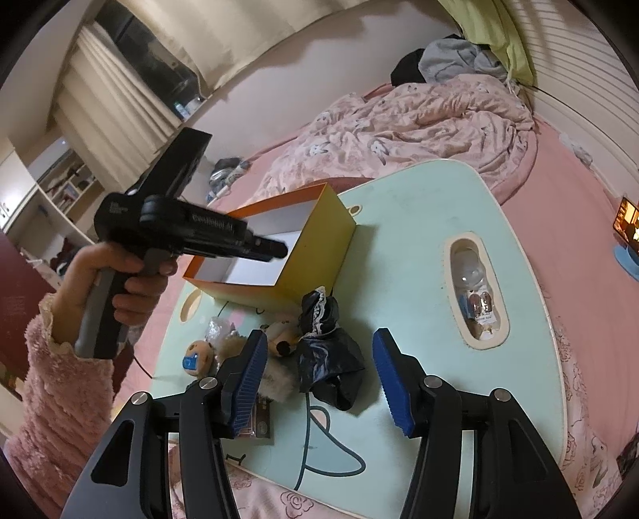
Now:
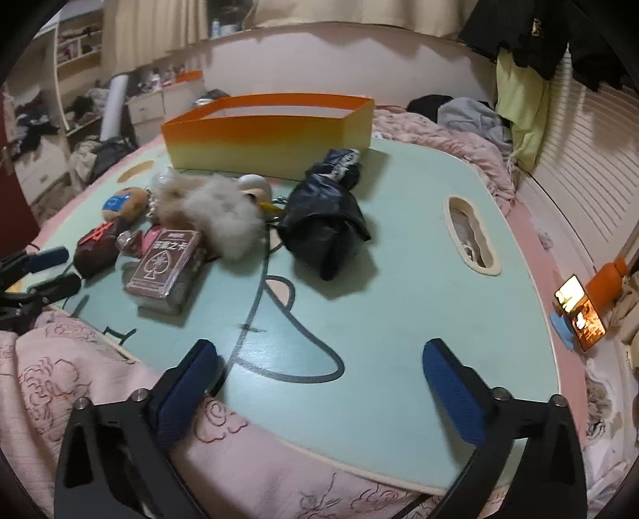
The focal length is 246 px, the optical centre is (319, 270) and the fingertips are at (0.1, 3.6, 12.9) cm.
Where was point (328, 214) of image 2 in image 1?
[323, 378]
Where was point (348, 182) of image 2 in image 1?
[329, 328]
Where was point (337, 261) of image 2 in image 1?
[347, 398]
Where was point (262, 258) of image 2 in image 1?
[304, 395]
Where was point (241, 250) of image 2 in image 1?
[283, 397]
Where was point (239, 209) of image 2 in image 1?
[271, 375]
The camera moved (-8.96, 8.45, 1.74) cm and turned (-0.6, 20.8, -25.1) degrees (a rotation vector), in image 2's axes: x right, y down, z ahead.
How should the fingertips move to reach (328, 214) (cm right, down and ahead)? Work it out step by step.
In image 1: (323, 378)
Lens distortion: small
Without the rotation = (323, 378) rotated by (0.6, -20.8, 25.1) degrees = (181, 356)
Disparity in x = 181 - 328 = -147 px
Pixels from centre = 181 - 319 = -138 px
Depth = (focal length * move right - pixels from centre * move ahead) / disparity = (246 * (-8.96) - (-138) * 1.74) / (-147) = (-2204.16 - (-240.12)) / (-147) = -1964.04 / (-147) = 13.4 cm
Right of the camera = (x - centre x) * depth / focal length = (328 - 319) * 13.4 / 246 = 0.5 cm
Down from the camera = (y - centre y) * depth / focal length = (214 - 270) * 13.4 / 246 = -3.1 cm
Offset = (right, down, depth) - fingertips = (0.5, -3.1, 13.4) - (0.1, 3.6, 12.9) = (0.4, -6.7, 0.5) cm
Would closing now pinch that exact spot? no
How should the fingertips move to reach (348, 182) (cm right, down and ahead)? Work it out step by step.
In image 1: (329, 328)
Lens distortion: small
Without the rotation = (329, 328) rotated by (0.6, -20.8, 25.1) degrees = (212, 308)
Disparity in x = 212 - 348 = -136 px
Pixels from centre = 212 - 319 = -107 px
Depth = (focal length * move right - pixels from centre * move ahead) / disparity = (246 * (-8.96) - (-107) * 1.74) / (-136) = (-2204.16 - (-186.18)) / (-136) = -2017.98 / (-136) = 14.8 cm
Right of the camera ≈ 1.8 cm
Down from the camera ≈ -5.6 cm
Offset = (right, down, depth) - fingertips = (1.8, -5.6, 14.8) - (0.1, 3.6, 12.9) = (1.7, -9.2, 1.9) cm
Would closing now pinch that exact spot? no
